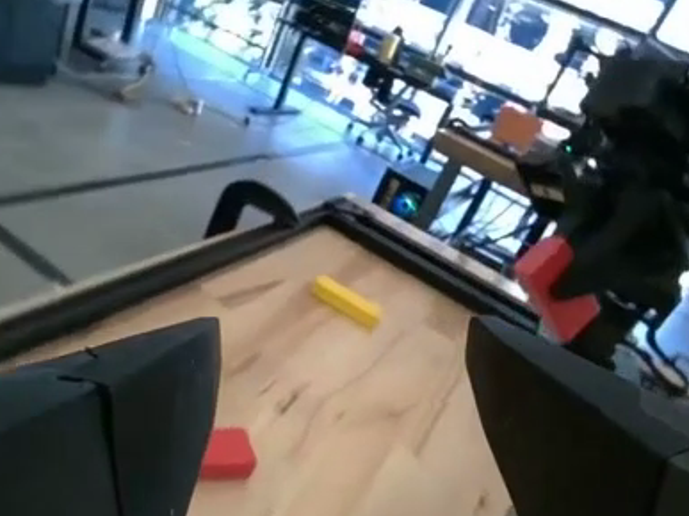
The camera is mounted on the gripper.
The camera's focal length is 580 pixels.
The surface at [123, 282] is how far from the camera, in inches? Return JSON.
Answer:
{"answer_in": 17.8}
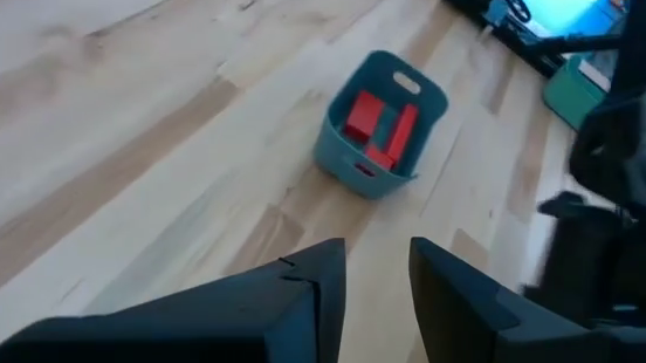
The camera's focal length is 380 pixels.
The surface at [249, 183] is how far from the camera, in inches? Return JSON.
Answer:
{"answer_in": 13.4}
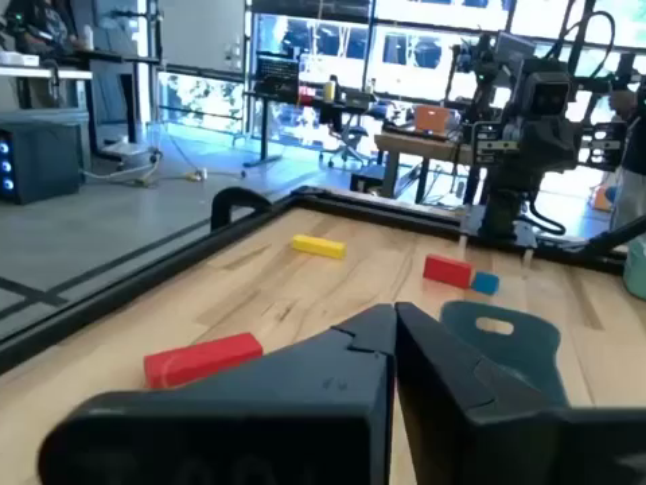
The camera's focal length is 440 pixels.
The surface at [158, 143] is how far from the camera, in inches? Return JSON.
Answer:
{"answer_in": 186.4}
